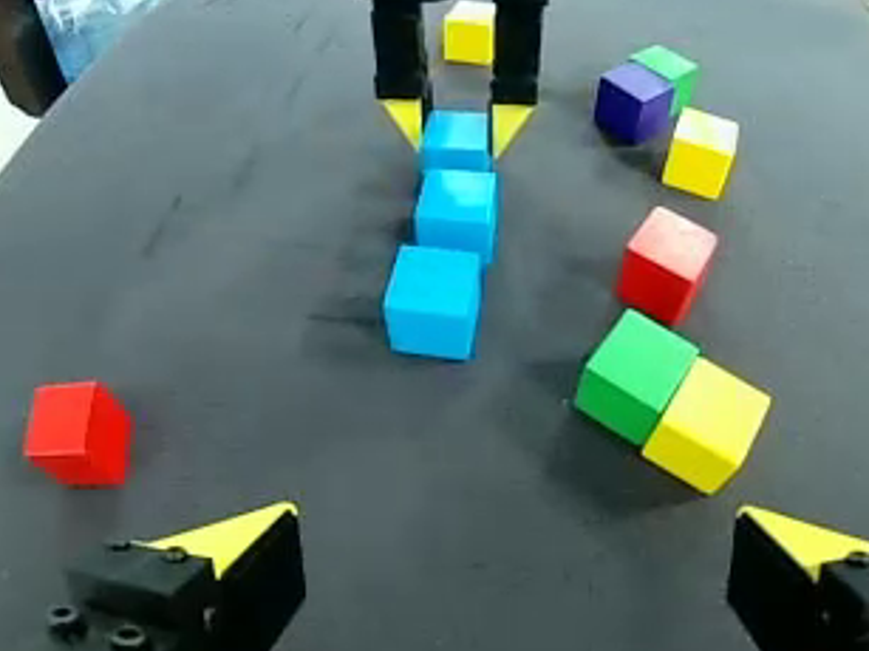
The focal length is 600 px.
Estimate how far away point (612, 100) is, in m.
0.30
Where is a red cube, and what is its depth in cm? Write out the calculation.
Position in the image: (672, 250)
Opposite edges: (626, 247), (700, 284)
Span in pixels = sqrt((700 - 626)^2 + (284 - 247)^2) = 83 px
Real span ≈ 3.2 cm
Depth = focal length * real span / span in pixels = 600 * 3.2 / 83 = 23.1 cm
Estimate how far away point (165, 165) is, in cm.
29.2
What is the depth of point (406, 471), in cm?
19.9
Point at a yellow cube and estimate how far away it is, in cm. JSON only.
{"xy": [709, 425], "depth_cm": 18.3}
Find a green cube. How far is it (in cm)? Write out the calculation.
Position in the image: (635, 372)
Opposite edges: (603, 426), (662, 326)
Span in pixels = sqrt((662 - 603)^2 + (426 - 326)^2) = 116 px
Real span ≈ 4.1 cm
Depth = focal length * real span / span in pixels = 600 * 4.1 / 116 = 21.2 cm
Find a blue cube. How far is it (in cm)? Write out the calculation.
Position in the image: (434, 292)
Opposite edges: (425, 356), (439, 249)
Span in pixels = sqrt((439 - 425)^2 + (356 - 249)^2) = 108 px
Real span ≈ 4.0 cm
Depth = focal length * real span / span in pixels = 600 * 4.0 / 108 = 22.2 cm
